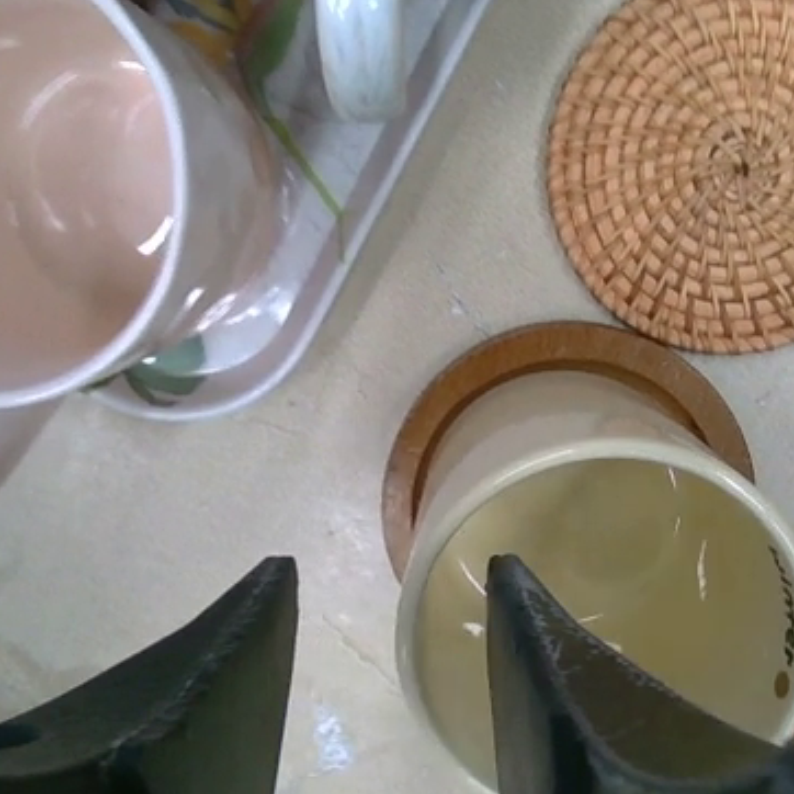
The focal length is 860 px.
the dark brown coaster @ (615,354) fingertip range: 12 cm
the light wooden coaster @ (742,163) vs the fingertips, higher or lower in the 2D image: higher
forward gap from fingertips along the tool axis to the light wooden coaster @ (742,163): 13 cm
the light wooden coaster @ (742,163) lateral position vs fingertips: 9 cm right
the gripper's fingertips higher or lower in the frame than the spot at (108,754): higher
